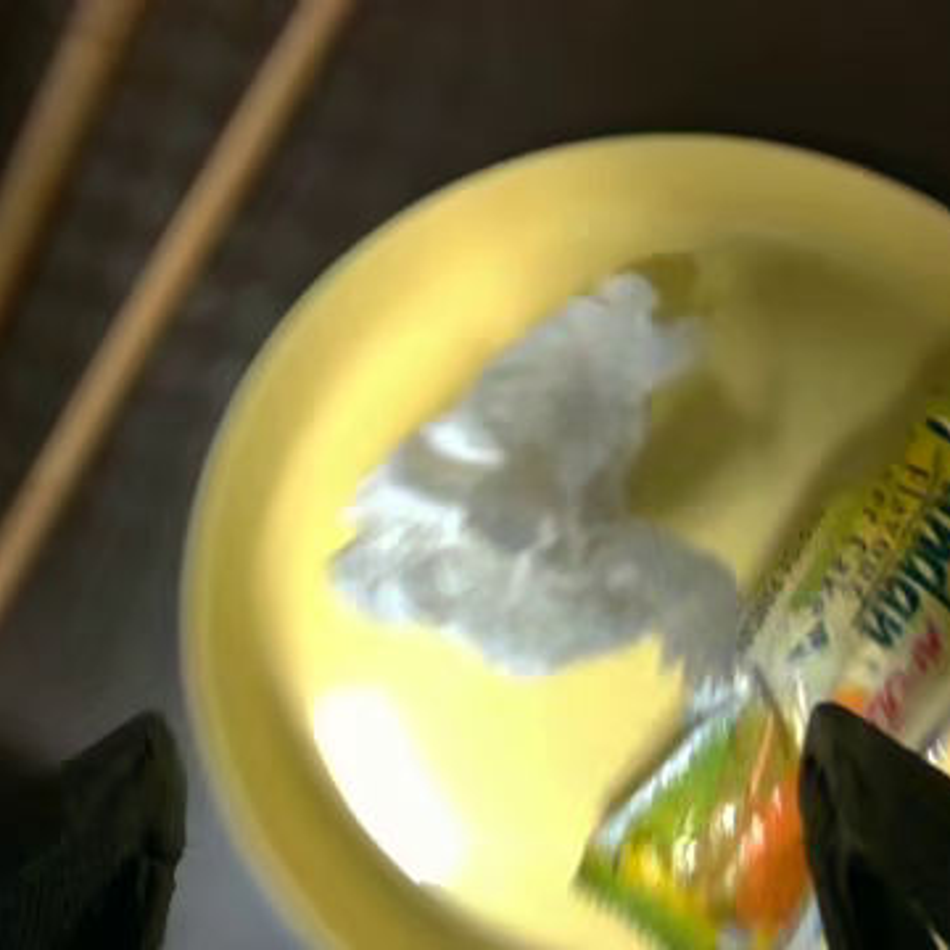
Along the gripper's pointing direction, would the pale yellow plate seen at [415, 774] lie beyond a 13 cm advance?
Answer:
no
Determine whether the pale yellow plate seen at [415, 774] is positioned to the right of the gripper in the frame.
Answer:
no
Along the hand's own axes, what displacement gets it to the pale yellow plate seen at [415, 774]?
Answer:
1.4 cm to the left, 6.9 cm down, 7.3 cm forward
